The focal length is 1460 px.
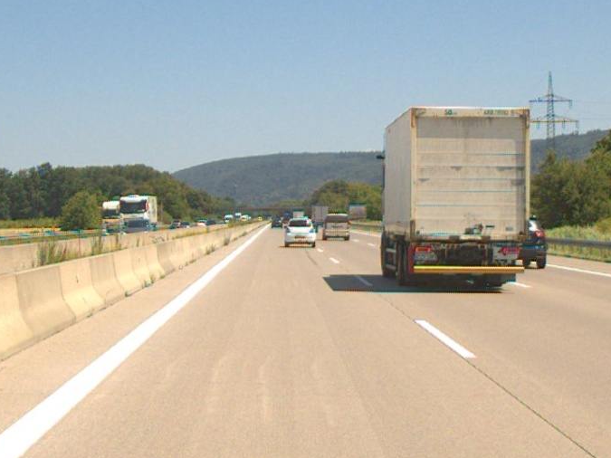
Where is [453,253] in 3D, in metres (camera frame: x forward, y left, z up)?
(30.50, -3.10, -0.49)

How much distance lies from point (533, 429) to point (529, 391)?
2386 millimetres

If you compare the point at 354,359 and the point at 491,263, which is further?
the point at 491,263

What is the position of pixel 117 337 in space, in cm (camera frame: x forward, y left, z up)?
(1890, 244, -133)

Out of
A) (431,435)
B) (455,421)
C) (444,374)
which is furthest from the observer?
(444,374)

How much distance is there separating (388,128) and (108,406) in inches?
1012

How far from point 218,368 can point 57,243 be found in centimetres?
1989

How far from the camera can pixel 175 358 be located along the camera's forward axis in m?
16.1

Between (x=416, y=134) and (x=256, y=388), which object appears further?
(x=416, y=134)

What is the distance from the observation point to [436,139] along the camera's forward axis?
30.1 meters

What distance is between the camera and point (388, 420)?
1125 centimetres

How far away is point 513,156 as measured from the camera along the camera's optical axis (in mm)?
30179

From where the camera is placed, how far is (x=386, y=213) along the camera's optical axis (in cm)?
3846

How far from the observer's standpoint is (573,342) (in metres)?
18.8

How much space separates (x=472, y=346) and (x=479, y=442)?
785 cm

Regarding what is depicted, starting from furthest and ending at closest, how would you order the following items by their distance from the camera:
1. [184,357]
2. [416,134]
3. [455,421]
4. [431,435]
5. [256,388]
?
[416,134], [184,357], [256,388], [455,421], [431,435]

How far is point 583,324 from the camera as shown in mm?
21343

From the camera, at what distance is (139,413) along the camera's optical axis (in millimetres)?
11575

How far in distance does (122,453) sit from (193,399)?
2937 mm

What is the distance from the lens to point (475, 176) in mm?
30184

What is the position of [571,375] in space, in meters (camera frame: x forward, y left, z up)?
(14.57, -2.65, -1.39)

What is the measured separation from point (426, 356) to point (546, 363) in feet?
4.59

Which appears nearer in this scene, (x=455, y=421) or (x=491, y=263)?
(x=455, y=421)
